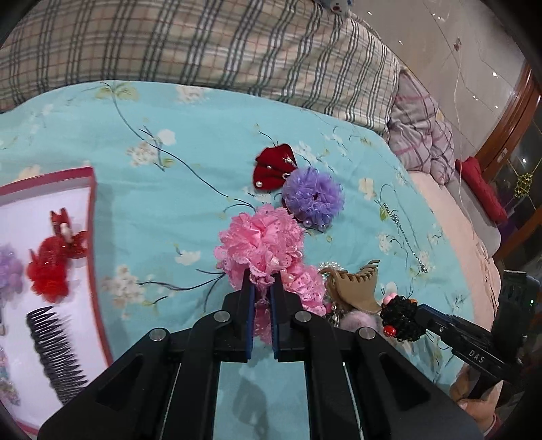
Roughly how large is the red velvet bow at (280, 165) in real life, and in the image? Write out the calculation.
Real span ≈ 6.4 cm
Endpoints: (253, 172), (296, 162)
Apparent span = √((296 − 253)² + (172 − 162)²) = 44 px
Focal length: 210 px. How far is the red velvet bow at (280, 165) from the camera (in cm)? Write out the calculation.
Distance = focal length × real span / apparent span = 210 × 6.4 / 44 = 30.5 cm
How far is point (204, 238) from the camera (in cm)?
23.0
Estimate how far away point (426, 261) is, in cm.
32.2
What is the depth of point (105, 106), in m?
0.22
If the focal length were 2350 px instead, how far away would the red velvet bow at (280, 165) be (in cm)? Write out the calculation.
Distance = focal length × real span / apparent span = 2350 × 6.4 / 44 = 341.8 cm
